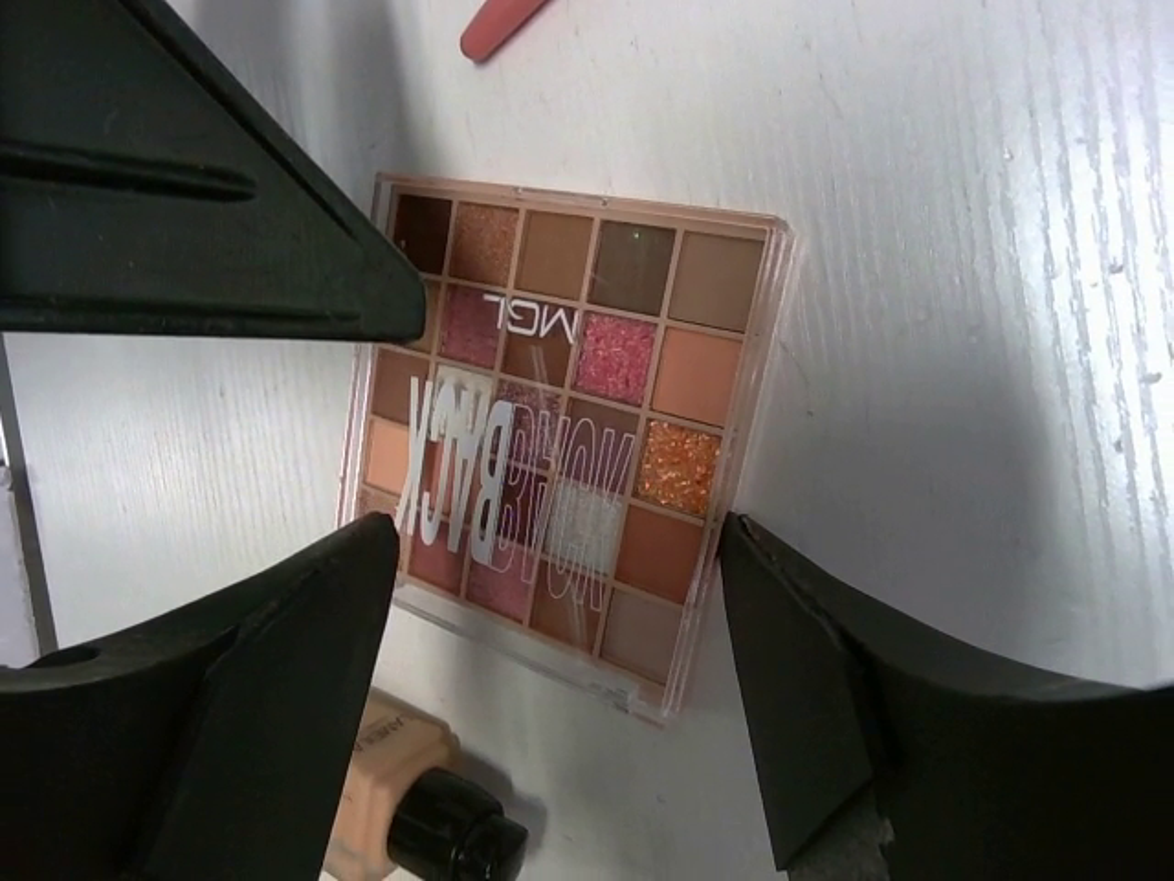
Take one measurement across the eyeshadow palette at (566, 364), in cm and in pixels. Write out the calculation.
Real span ≈ 11.1 cm
Endpoints: (532, 666), (586, 197)
Apparent span = √((586 - 532)² + (666 - 197)²) = 472 px
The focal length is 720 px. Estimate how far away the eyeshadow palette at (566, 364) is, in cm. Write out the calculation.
Depth = focal length · real span / apparent span = 720 · 11.1 / 472 = 16.9 cm
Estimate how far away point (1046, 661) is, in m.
0.125
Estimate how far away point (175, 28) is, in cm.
10.3
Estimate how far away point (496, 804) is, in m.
0.175
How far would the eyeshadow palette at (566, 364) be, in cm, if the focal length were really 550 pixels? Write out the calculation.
Depth = focal length · real span / apparent span = 550 · 11.1 / 472 = 12.9 cm
